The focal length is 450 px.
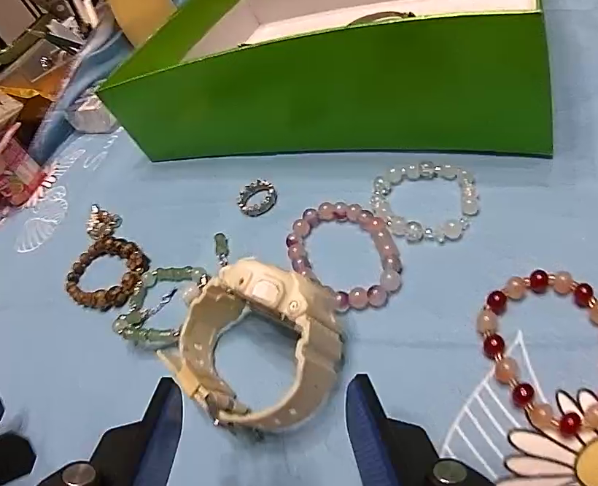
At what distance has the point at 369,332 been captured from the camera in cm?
16.9

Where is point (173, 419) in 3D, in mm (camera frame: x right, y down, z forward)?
(-32, 45, 105)

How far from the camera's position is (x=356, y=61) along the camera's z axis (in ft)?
0.617

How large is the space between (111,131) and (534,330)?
1.321 feet

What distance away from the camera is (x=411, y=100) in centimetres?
19.4

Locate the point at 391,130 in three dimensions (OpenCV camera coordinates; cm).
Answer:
(4.6, -5.6, 21.5)

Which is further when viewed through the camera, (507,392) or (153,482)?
(507,392)

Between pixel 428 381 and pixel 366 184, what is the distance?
0.106 m

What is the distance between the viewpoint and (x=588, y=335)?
0.433ft

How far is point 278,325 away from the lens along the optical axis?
18.7 cm

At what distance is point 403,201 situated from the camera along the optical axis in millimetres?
203

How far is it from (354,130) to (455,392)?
0.139 metres

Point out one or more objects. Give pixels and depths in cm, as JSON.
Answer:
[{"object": "chunky white plastic watch", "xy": [257, 350], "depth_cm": 18.3}, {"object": "open green cardboard box", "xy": [333, 106], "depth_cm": 21.6}]

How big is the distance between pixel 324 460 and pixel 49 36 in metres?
0.514

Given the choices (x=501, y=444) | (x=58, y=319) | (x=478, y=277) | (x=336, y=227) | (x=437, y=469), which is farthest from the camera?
(x=58, y=319)

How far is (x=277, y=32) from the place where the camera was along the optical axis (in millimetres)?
392

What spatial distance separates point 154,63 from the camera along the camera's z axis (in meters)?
0.317

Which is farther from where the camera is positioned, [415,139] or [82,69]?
[82,69]
